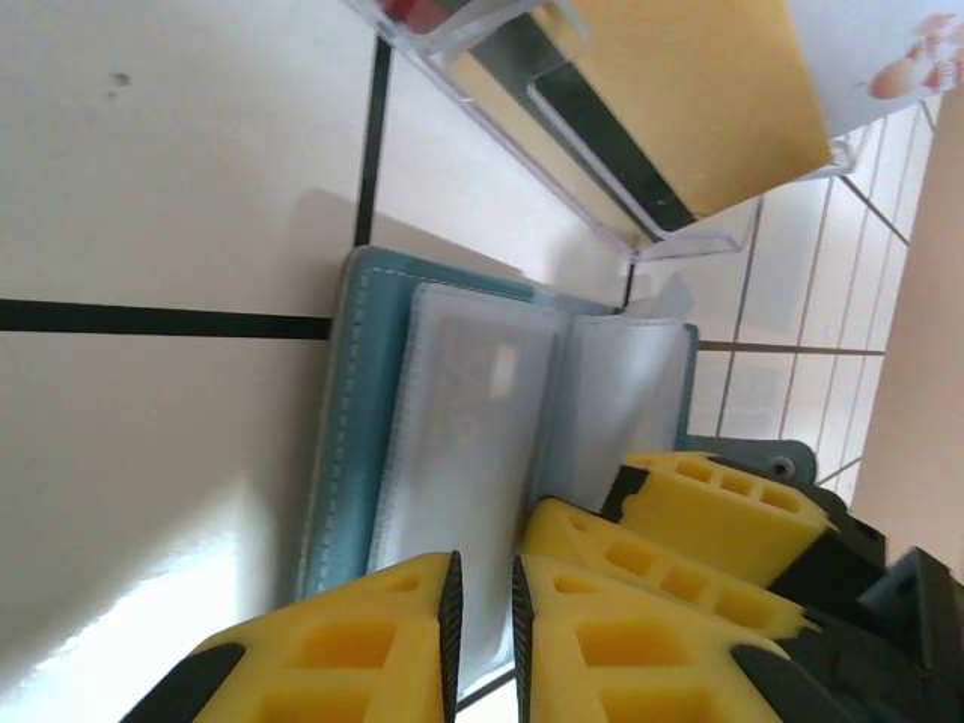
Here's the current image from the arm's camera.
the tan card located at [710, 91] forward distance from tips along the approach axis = 6 cm
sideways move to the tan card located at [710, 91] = right: 5 cm
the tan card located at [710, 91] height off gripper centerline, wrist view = up: 7 cm
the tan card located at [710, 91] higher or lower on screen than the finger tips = higher
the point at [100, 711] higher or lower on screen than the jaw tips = lower
